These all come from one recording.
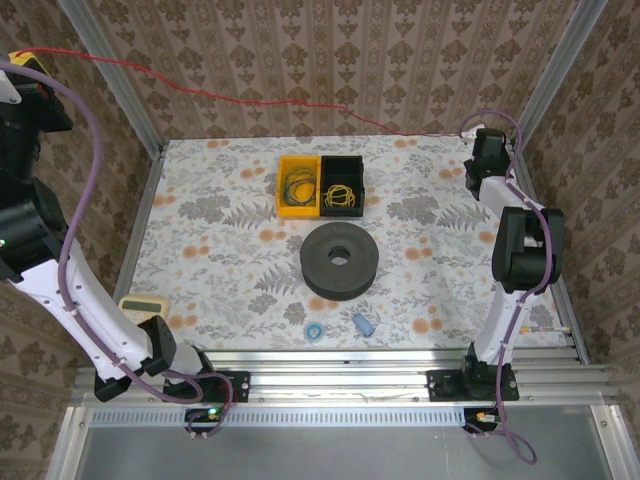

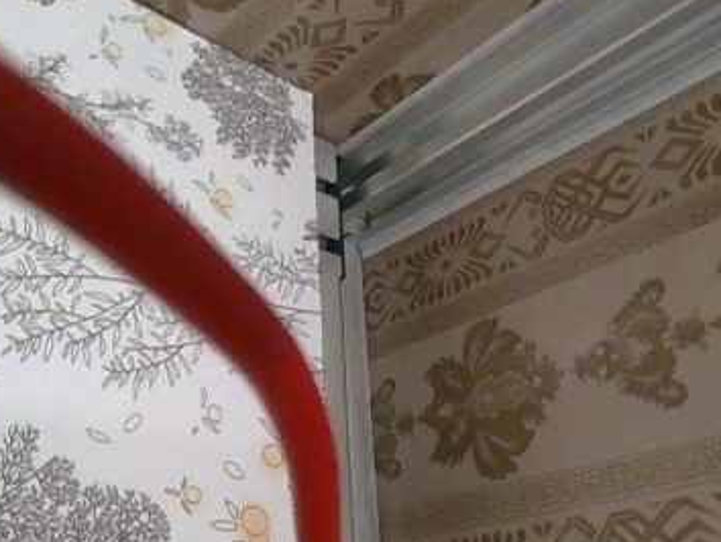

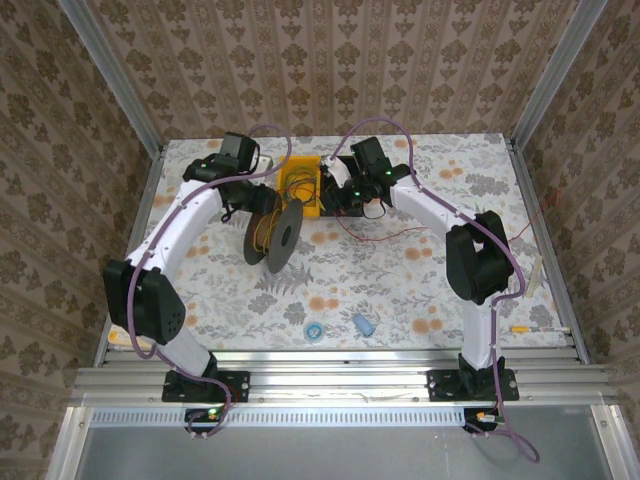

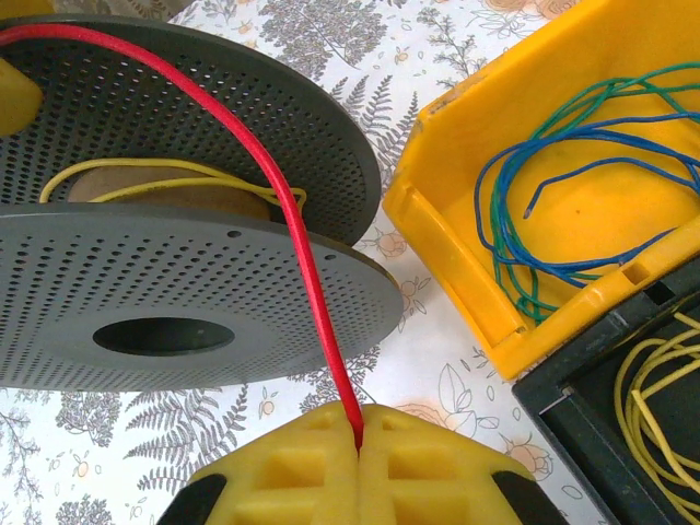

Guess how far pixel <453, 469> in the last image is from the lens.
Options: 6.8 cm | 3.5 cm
6.8 cm
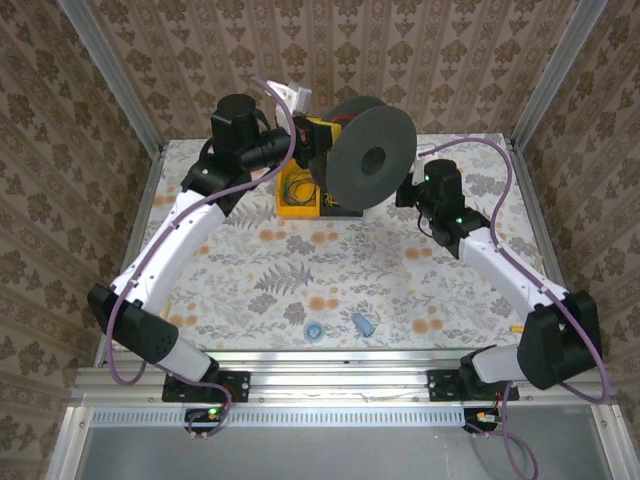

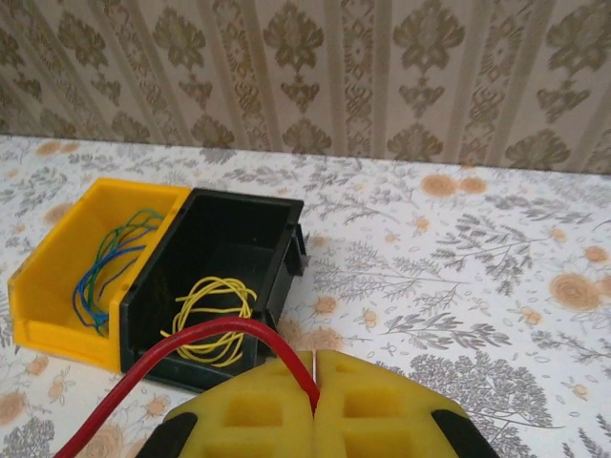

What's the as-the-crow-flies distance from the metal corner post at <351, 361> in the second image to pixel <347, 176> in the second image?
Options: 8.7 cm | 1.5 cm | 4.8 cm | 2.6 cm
8.7 cm
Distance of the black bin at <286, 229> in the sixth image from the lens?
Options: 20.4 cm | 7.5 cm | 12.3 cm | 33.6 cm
33.6 cm
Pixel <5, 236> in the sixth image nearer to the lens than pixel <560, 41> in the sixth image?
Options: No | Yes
No
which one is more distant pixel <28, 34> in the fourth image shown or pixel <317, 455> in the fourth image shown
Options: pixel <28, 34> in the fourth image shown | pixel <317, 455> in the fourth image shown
pixel <28, 34> in the fourth image shown
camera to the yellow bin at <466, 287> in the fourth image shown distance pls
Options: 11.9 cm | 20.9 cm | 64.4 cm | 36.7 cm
20.9 cm
